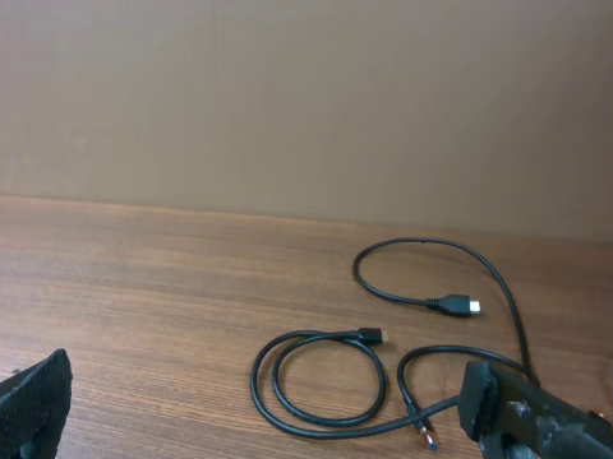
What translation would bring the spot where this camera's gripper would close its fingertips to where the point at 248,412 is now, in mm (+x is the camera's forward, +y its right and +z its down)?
(215, -36, 104)

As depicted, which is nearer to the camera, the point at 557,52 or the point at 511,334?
the point at 511,334

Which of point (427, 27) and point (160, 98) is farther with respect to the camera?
point (160, 98)

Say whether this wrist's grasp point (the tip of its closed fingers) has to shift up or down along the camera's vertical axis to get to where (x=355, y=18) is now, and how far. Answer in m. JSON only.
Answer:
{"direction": "up", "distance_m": 0.299}

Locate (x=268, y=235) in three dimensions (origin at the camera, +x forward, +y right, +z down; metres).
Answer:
(0.582, -0.054, 0.008)

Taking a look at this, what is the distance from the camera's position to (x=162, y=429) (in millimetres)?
290

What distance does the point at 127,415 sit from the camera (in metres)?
0.299

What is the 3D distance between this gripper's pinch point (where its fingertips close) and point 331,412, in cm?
24.6

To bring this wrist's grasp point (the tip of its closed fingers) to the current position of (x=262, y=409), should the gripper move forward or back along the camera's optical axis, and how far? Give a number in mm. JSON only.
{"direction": "forward", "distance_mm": 214}

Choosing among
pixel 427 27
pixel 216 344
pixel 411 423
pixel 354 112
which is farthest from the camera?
pixel 354 112

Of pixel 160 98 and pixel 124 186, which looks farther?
pixel 124 186

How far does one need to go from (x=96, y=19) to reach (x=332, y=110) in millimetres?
352

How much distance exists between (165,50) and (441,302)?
48.1 centimetres

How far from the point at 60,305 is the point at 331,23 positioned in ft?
1.510

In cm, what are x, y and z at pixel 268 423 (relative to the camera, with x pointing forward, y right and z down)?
(30.2, -2.8, 14.3)

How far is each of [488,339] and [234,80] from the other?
0.444 m

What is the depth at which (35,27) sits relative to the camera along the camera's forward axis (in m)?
0.560

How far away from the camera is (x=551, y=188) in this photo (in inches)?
23.39

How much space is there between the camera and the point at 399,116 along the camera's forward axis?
57.0 centimetres

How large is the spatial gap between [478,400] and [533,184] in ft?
1.890

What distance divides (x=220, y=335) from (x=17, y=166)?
53.7cm

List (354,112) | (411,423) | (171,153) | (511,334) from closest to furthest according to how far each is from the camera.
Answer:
(411,423) < (511,334) < (354,112) < (171,153)

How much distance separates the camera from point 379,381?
13.52 inches

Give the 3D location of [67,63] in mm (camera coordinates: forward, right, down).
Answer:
(579, -353, -246)

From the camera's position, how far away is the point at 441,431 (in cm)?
30.7

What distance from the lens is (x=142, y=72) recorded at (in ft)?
1.883

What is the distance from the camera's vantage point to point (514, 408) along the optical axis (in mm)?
82
